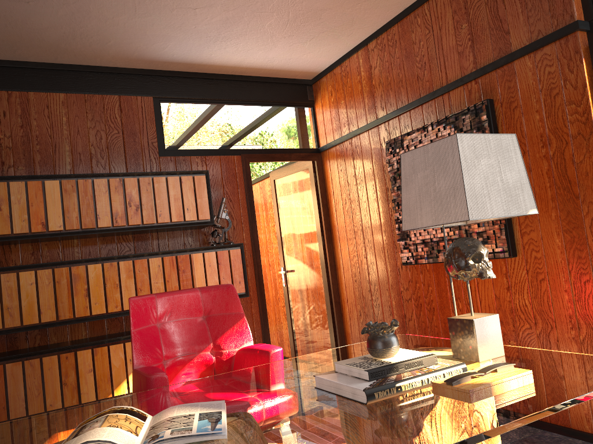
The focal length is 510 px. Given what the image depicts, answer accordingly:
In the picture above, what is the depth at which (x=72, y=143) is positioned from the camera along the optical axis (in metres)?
3.54

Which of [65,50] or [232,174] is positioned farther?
[232,174]

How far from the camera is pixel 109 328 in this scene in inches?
138

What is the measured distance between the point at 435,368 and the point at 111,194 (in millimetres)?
2486

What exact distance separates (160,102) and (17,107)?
96 cm

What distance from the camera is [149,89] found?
12.6 feet

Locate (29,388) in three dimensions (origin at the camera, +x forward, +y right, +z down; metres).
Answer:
(2.97, -1.54, 0.97)

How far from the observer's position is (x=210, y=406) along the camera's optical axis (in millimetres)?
1468

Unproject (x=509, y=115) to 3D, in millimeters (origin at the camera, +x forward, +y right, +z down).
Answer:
(2738, 1135, -570)

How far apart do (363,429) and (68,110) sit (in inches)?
126

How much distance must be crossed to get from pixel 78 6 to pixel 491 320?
2.66 metres

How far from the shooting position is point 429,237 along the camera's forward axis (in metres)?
3.24

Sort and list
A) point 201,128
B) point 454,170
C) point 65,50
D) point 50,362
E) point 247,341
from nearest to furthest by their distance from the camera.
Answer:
point 454,170
point 247,341
point 50,362
point 65,50
point 201,128

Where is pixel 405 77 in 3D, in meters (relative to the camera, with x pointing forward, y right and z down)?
(3.43, 0.73, -0.97)

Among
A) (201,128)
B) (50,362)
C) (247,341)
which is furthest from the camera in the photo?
(201,128)

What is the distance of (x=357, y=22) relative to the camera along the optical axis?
11.4 feet

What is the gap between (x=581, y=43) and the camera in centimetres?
238

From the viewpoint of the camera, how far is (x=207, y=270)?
11.6 feet

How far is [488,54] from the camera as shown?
111 inches

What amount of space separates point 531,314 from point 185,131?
2.70 m

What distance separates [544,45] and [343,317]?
2.60 meters

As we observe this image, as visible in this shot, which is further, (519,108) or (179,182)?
(179,182)
